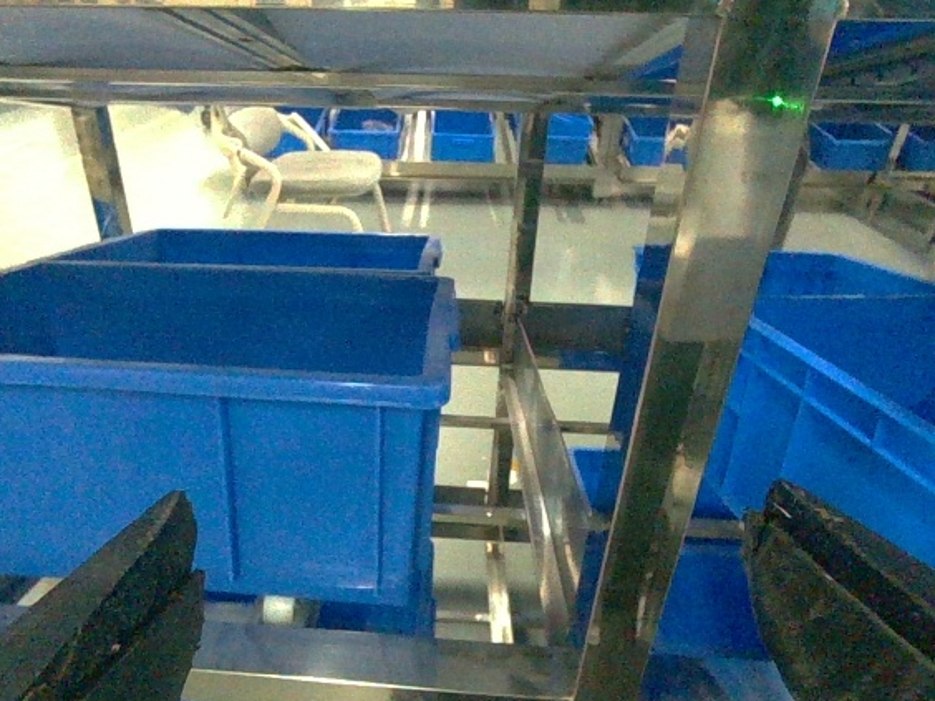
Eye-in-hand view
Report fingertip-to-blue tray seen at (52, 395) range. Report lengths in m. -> approximately 0.402 m
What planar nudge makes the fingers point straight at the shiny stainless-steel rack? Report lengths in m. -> 0.104 m right and 0.057 m up
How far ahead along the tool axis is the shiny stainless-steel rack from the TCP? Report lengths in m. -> approximately 0.177 m
